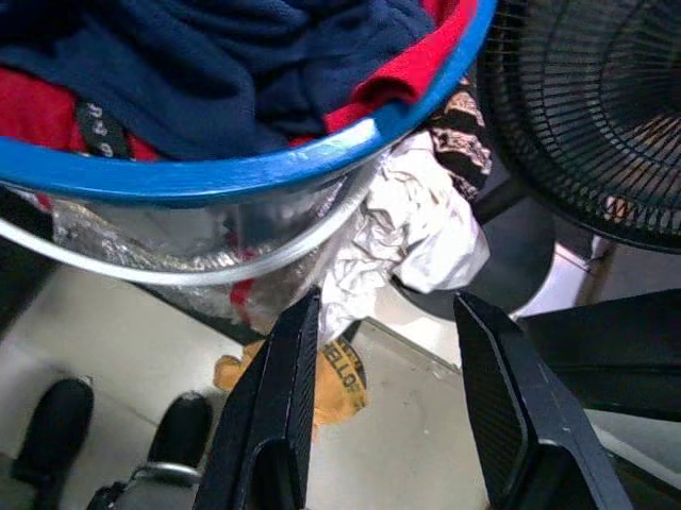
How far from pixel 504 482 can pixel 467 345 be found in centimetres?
3.4

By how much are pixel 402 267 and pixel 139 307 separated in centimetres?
39.5

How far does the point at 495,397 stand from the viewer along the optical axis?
82 millimetres

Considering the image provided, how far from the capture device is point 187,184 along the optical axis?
0.472 ft

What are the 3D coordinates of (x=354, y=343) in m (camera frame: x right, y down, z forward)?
(0.021, 0.141, 0.667)

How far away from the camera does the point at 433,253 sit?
24.08 inches

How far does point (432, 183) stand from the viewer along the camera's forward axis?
583 mm

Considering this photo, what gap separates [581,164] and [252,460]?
428 millimetres

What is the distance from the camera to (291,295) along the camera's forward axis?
440 millimetres

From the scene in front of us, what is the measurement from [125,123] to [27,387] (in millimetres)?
563

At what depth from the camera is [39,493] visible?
0.55 metres

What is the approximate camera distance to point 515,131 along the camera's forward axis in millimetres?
411

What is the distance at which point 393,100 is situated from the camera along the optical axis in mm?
173

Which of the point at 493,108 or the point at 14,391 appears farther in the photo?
the point at 14,391

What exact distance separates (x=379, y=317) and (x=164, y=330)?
32.7cm

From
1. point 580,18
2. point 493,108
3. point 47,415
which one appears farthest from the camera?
point 47,415

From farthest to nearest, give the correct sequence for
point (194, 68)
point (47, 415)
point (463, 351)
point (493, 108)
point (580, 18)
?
point (47, 415) → point (493, 108) → point (580, 18) → point (194, 68) → point (463, 351)

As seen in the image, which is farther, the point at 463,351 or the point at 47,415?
the point at 47,415

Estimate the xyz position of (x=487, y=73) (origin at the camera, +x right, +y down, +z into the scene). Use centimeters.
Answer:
(13.4, -16.5, 38.9)

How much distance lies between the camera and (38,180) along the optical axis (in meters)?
0.14

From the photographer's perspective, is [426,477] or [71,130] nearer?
[71,130]

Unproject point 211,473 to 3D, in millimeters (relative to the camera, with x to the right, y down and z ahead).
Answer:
(-21, 35, 69)

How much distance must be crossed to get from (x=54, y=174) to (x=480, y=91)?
377mm
